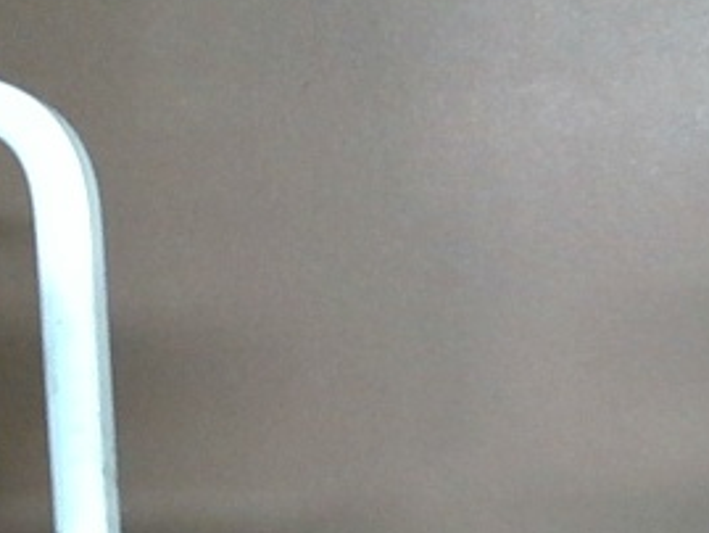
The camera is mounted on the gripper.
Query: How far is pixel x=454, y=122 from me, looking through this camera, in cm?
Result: ~29.1cm
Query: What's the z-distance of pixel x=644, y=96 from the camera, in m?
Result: ~0.291m
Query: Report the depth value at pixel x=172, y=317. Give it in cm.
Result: ~29.3cm
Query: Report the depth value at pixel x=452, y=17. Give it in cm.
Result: ~28.9cm
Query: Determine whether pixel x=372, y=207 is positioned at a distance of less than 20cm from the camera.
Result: no
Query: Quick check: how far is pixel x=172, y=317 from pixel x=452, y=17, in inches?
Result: ~4.6in
